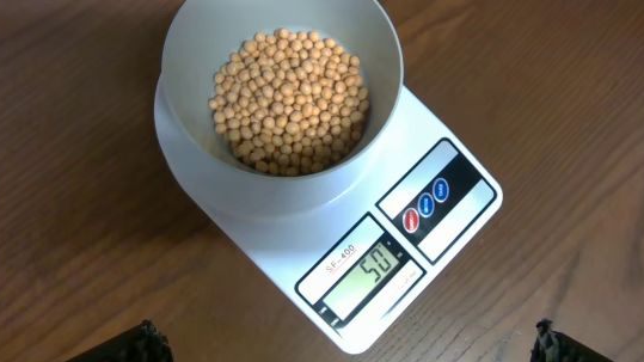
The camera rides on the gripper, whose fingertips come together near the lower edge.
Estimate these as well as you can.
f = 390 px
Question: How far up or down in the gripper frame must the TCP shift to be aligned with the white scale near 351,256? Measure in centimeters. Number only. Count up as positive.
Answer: -5.9

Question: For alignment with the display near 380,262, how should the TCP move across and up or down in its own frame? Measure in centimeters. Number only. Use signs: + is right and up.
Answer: (1.8, -6.4)

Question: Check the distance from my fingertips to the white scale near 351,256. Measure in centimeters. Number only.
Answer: 15.1

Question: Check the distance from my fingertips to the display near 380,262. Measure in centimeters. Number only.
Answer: 15.4

